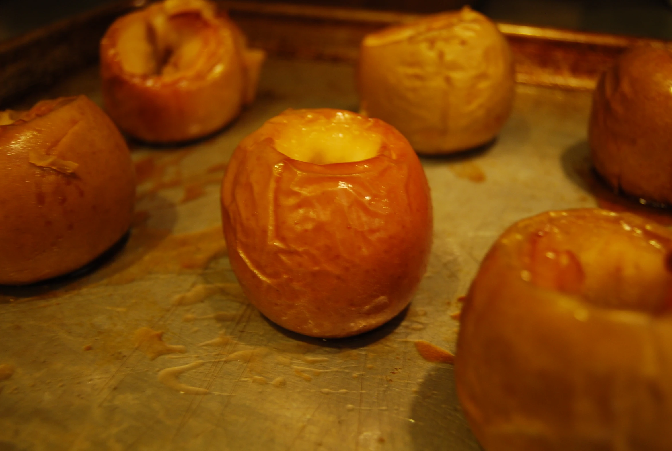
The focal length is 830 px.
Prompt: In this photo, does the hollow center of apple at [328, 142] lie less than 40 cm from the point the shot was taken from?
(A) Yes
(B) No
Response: A

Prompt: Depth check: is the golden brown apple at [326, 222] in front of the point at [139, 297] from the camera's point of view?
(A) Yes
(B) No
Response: A

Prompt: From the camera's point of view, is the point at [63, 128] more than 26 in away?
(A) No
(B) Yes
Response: A

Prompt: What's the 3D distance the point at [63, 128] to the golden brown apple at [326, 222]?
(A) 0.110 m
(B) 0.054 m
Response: A

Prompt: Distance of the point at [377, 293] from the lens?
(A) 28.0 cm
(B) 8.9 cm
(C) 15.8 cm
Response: A

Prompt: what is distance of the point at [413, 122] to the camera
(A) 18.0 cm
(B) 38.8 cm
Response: B

